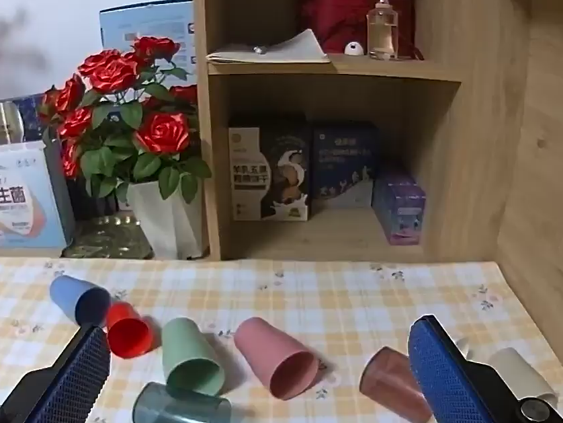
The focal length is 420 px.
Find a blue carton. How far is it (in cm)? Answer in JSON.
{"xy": [346, 147], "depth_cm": 94.4}
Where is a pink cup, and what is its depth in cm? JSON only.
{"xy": [279, 360], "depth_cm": 45.6}
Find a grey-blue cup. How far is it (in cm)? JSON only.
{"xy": [84, 302], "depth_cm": 59.0}
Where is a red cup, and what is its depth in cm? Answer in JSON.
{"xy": [129, 335], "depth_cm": 55.8}
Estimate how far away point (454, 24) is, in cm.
59.1
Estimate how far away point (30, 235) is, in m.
0.86
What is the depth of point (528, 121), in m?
0.59
